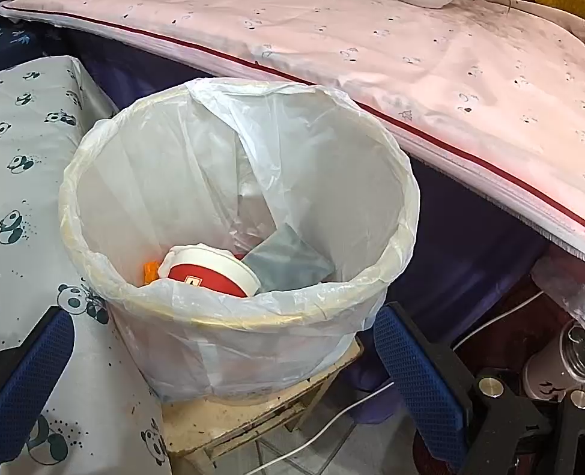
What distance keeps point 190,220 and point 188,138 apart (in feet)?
0.332

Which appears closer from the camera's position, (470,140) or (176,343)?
(176,343)

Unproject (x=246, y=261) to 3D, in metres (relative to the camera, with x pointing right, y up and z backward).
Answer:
(-0.047, -0.025, -0.380)

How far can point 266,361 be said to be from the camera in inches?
8.45

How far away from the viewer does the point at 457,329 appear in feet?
1.757

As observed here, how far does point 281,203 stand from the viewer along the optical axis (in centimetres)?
37.2

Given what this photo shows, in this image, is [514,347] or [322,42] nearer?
[322,42]

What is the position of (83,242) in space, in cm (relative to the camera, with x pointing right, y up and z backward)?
(-12.0, -0.5, -19.1)

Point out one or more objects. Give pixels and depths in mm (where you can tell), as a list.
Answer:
- red-and-white cup (213,274): 316 mm
- orange scrap (152,269)
- pink-covered table (372,56): 338 mm
- grey packet (288,262): 387 mm
- bin (239,224): 434 mm
- small worn stool (259,409): 387 mm

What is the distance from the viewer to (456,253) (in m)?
0.503

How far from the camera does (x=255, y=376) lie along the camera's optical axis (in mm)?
229

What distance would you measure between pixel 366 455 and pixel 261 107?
82.0 cm

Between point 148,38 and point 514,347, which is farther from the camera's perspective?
point 514,347

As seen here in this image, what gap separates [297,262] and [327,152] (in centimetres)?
12.0

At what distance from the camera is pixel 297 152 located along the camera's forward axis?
34.7 cm

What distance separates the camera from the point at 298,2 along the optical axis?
1.552 ft

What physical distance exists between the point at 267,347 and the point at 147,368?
8.8cm

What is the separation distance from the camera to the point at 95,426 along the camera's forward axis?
0.140m
